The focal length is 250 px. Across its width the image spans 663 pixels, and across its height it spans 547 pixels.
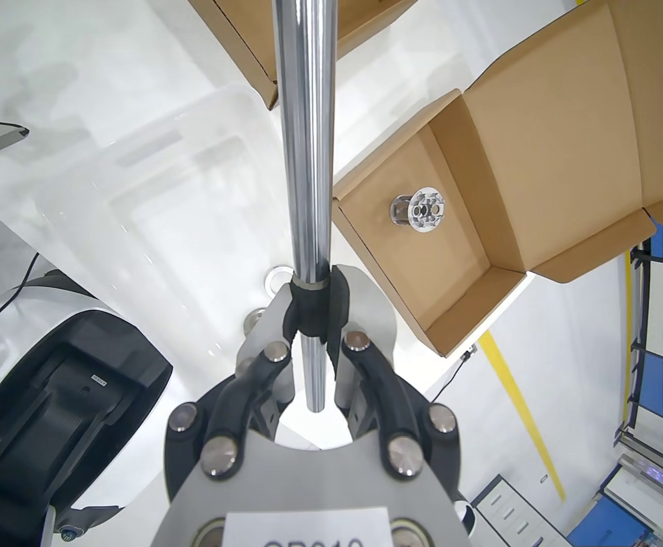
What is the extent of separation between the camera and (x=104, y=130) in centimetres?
24.8

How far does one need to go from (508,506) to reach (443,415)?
3.226m

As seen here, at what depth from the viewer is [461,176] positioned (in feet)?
1.217

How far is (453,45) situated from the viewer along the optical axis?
1.132 ft

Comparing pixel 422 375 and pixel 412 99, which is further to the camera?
pixel 422 375

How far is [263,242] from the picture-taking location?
1.106 feet

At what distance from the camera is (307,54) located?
0.060 meters

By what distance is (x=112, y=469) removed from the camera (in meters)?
0.560

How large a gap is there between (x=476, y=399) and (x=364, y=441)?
2021mm

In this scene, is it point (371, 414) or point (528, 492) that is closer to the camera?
point (371, 414)

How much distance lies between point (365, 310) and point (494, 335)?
1.810 m

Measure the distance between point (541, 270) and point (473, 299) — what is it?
117mm

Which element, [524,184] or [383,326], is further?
[524,184]

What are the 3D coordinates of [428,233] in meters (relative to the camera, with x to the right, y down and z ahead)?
(0.175, -0.063, 0.414)

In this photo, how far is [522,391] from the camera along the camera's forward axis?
5.838 ft

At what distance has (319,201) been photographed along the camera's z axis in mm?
87

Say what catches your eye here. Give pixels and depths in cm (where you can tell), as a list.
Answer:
- long chrome rod [305,129]: 7.2 cm
- clear plastic bin [171,171]

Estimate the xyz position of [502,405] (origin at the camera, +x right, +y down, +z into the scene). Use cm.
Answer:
(130.3, 97.8, 173.9)
